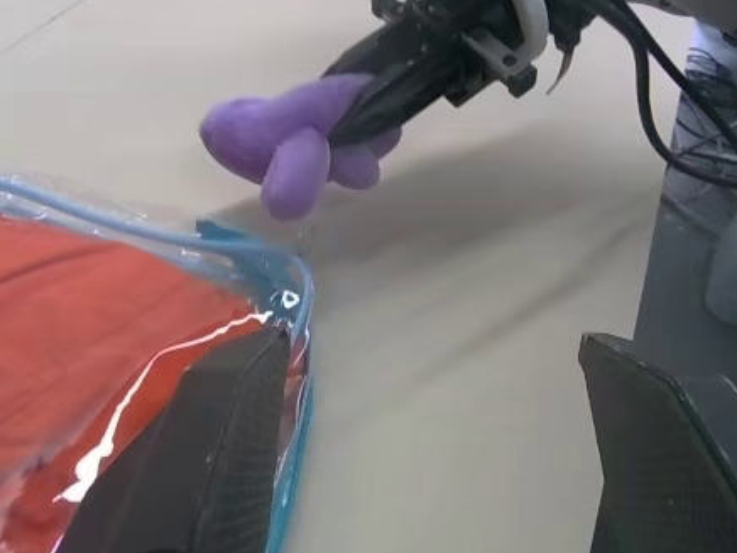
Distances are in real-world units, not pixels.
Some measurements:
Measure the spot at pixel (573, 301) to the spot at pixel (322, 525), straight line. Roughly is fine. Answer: 166 millimetres
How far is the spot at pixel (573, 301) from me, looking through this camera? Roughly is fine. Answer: 328 millimetres
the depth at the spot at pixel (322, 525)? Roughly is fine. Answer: 249 millimetres
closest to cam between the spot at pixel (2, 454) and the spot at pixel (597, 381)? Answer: the spot at pixel (597, 381)
